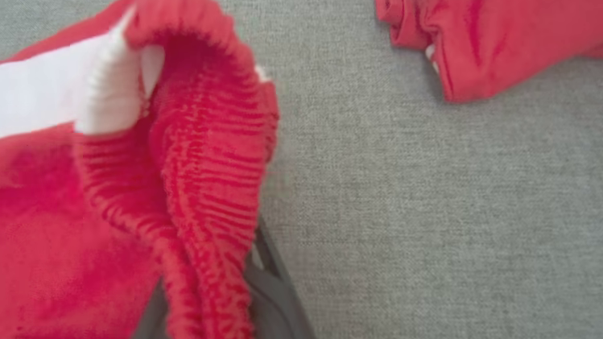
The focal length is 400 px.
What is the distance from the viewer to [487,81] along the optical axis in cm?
15.1

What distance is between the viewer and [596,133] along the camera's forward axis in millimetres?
158

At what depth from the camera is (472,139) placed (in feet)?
0.509

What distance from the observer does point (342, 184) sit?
0.144m

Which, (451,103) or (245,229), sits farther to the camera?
(451,103)

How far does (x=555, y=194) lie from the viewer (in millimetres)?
145

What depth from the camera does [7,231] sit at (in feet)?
0.438

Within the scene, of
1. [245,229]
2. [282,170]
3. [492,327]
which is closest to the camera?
[245,229]

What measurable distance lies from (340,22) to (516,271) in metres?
0.121

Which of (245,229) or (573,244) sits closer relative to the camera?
(245,229)

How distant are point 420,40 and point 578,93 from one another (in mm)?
62

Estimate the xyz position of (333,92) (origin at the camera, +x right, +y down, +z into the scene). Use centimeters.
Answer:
(1.2, -3.0, 16.4)

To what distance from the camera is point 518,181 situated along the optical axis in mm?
147

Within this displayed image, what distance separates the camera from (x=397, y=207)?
14.1 cm

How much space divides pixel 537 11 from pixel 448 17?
28mm

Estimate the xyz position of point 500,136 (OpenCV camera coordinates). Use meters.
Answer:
(0.071, -0.011, 0.156)

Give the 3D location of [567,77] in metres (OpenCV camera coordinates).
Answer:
(0.102, -0.035, 0.171)

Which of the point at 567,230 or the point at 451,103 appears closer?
the point at 567,230

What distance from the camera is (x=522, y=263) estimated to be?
0.133 meters

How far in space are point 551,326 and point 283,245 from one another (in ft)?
0.272

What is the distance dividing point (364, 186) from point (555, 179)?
2.54 inches

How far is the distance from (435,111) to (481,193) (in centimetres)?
3.6

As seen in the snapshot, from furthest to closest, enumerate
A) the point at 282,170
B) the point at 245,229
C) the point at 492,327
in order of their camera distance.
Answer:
1. the point at 282,170
2. the point at 492,327
3. the point at 245,229
